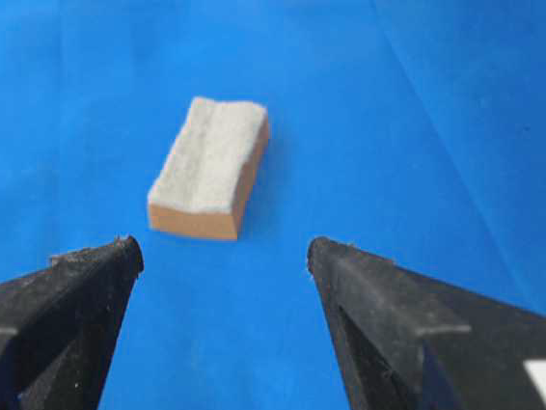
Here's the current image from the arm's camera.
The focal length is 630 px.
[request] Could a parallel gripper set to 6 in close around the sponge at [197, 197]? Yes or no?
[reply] yes
